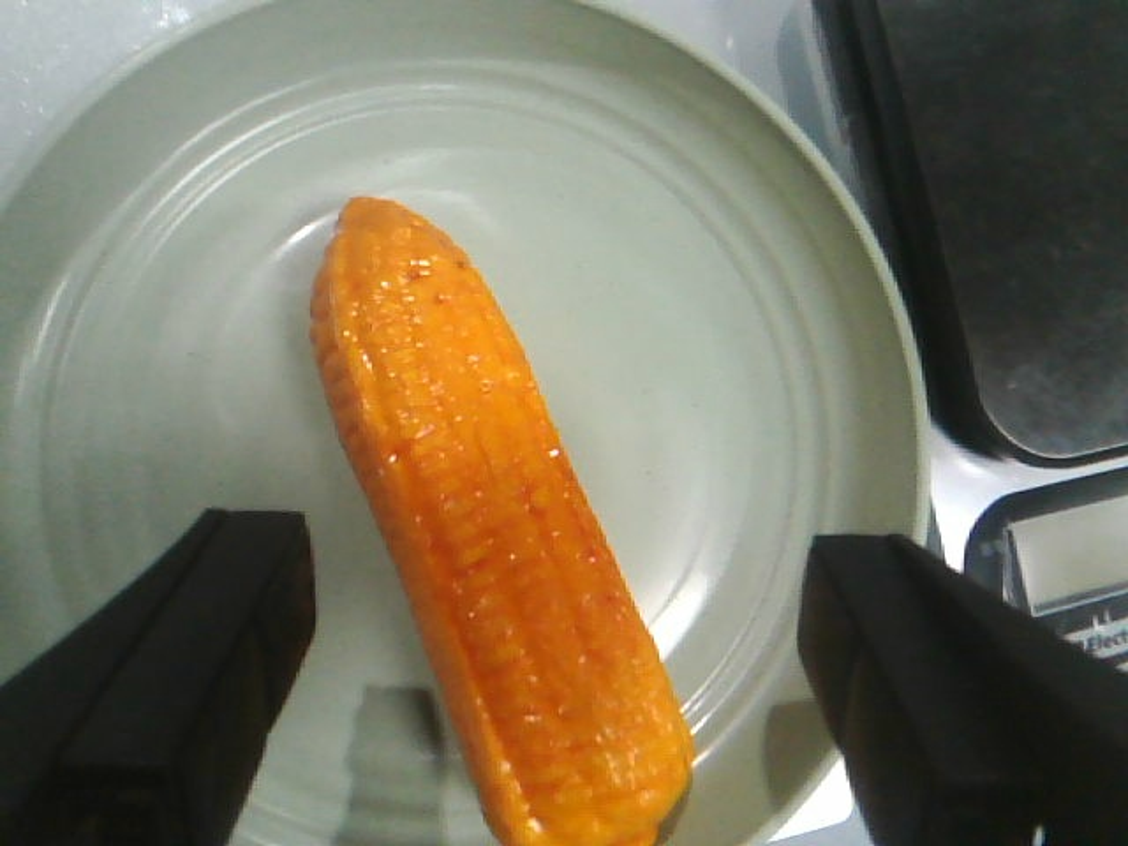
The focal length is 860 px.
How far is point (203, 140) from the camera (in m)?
0.18
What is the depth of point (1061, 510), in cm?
19.7
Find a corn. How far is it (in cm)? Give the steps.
Pixel: (557, 695)
Opposite edges: (397, 561), (583, 490)
Apparent size = √((583 − 397)² + (561 − 490)²) = 199 px
Actual size ≈ 3.6 cm
Depth = focal length × actual size ÷ apparent size = 860 × 3.6 ÷ 199 = 15.6 cm
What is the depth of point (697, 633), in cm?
19.3
